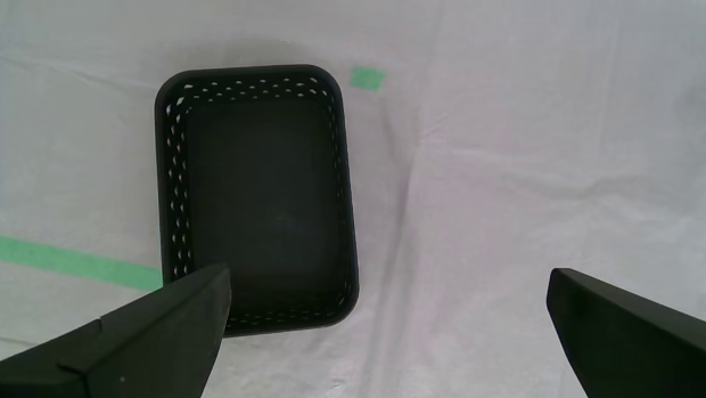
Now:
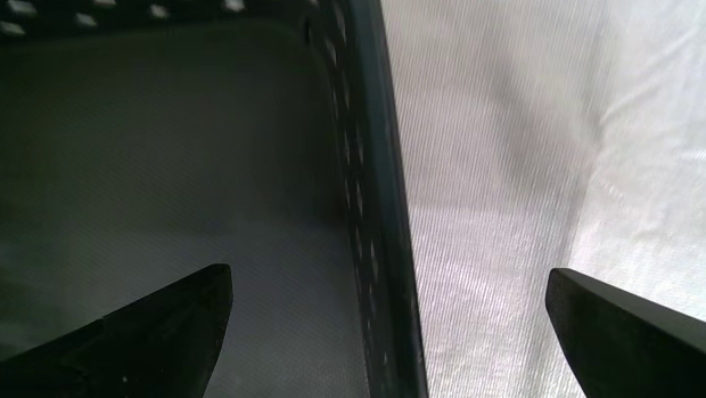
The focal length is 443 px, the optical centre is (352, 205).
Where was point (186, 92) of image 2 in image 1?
[281, 121]
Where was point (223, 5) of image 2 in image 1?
[297, 95]
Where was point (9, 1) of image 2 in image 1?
[240, 91]
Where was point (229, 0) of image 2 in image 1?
[299, 94]
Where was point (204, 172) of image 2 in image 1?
[284, 147]
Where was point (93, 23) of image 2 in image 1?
[256, 98]
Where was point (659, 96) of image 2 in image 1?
[440, 131]
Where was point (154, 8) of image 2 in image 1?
[276, 94]
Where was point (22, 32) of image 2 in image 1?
[234, 99]
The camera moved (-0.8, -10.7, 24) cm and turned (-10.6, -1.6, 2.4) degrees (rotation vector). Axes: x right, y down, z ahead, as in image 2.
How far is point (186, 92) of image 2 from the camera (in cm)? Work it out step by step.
In image 1: (281, 121)
Lens distortion: small
Corrected for the turn = (281, 121) rotated by (10.6, 1.6, -2.4) degrees = (285, 36)
Disparity in x = 285 − 186 = 99 px
Pixels from centre = 285 − 352 = -67 px
Depth = (focal length × move right − pixels from centre × move ahead) ÷ disparity = (443 × (-0.8) − (-67) × 24) ÷ 99 = (-354.4 − (-1608)) ÷ 99 = 1253.6 ÷ 99 = 12.7 cm
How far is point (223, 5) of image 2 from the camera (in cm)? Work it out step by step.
In image 1: (297, 95)
Lens distortion: small
Corrected for the turn = (297, 95) rotated by (10.6, 1.6, -2.4) degrees = (300, 6)
Disparity in x = 300 − 223 = 77 px
Pixels from centre = 300 − 352 = -52 px
Depth = (focal length × move right − pixels from centre × move ahead) ÷ disparity = (443 × (-0.8) − (-52) × 24) ÷ 77 = (-354.4 − (-1248)) ÷ 77 = 893.6 ÷ 77 = 11.6 cm
